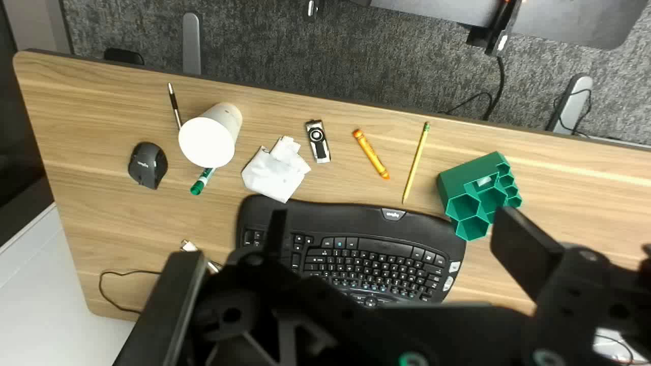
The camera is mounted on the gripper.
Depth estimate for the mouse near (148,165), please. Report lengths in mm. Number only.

706

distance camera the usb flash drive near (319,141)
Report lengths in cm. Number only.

67.8

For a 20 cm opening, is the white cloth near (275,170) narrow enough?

yes

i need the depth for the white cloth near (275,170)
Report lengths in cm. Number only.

71.6

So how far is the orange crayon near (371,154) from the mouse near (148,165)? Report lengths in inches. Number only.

16.5

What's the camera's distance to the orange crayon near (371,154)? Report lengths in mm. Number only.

678

